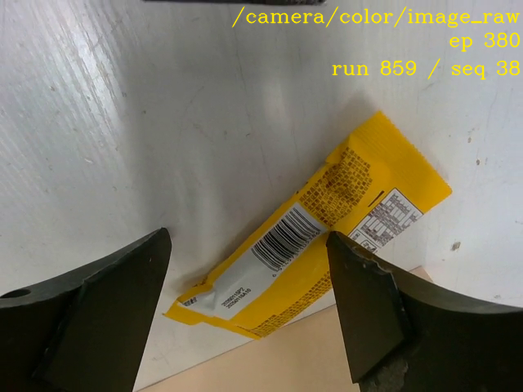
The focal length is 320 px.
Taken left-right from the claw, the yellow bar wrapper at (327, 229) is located 0.037 metres right.
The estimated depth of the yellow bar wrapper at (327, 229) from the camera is 0.148 metres.
